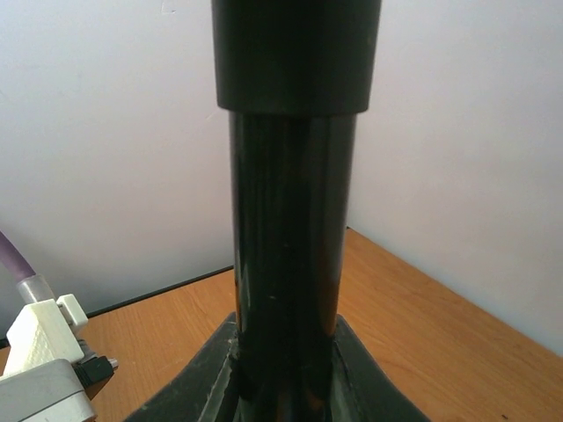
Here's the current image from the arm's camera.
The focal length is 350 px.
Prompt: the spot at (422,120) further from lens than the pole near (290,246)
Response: yes

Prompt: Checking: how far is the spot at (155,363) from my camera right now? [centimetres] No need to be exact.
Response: 48 cm

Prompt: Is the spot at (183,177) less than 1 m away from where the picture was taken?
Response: yes

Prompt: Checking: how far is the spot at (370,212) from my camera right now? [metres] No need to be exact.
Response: 0.76 m

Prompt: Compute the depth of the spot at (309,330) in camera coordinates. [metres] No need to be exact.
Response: 0.07 m

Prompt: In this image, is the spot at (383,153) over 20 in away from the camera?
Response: yes

